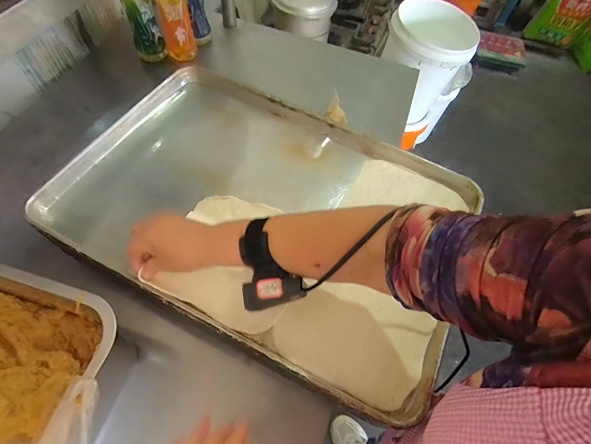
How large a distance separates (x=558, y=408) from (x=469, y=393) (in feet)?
0.275

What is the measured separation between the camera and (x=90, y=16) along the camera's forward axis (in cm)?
85.1

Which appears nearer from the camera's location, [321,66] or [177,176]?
[177,176]

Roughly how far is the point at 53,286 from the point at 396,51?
1209 mm

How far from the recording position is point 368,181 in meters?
0.574

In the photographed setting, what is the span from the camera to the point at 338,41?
63.70 inches

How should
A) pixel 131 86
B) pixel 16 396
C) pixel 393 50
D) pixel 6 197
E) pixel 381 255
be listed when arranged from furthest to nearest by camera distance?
1. pixel 393 50
2. pixel 131 86
3. pixel 6 197
4. pixel 16 396
5. pixel 381 255

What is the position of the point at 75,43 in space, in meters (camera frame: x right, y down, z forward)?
(-0.537, -0.436, 0.829)

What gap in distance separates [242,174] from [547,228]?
44.5 cm

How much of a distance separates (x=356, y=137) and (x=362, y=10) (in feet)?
4.819

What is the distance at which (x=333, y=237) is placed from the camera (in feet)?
1.156

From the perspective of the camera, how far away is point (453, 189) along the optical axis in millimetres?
576

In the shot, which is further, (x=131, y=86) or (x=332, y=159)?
(x=131, y=86)

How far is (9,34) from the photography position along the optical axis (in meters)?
0.424

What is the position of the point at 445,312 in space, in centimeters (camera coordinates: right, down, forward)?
(12.9, 7.7, 28.2)

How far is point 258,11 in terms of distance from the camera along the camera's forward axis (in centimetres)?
165.8

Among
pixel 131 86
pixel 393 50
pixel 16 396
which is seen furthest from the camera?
pixel 393 50

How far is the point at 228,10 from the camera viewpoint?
2.951 feet

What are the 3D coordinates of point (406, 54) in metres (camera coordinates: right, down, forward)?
(0.391, -0.585, 1.160)

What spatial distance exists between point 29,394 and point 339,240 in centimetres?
40.9

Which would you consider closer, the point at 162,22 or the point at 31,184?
the point at 31,184

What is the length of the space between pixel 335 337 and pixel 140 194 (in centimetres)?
37.5

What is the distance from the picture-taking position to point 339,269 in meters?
0.350
